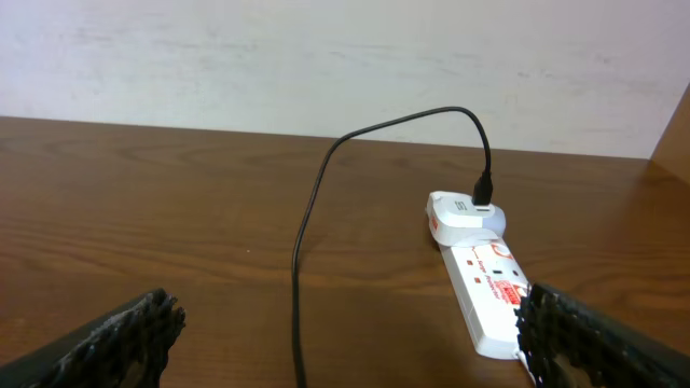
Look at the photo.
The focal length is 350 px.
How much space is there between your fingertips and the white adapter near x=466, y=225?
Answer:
261 mm
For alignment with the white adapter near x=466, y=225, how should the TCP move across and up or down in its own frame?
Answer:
right 115 mm and down 94 mm
